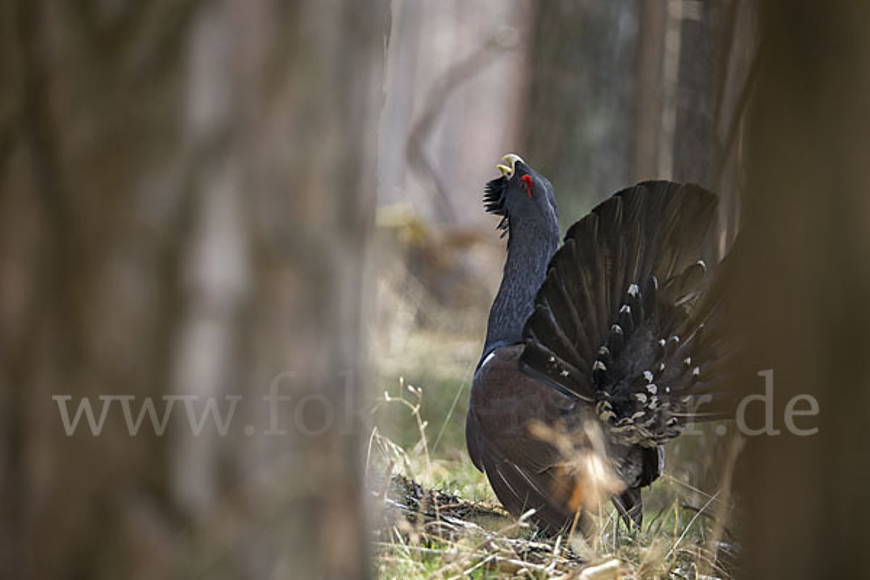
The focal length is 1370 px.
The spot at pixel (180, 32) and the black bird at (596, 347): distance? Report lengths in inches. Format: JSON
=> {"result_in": 39.3}
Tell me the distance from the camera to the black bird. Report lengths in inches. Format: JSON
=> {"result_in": 76.1}
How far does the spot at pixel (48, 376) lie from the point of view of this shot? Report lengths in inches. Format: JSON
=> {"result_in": 42.8}
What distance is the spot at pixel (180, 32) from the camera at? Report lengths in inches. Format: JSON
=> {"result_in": 42.4}
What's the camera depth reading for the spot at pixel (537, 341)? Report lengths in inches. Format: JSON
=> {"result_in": 75.2}
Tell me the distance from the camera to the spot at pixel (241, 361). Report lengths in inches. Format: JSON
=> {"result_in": 42.8}
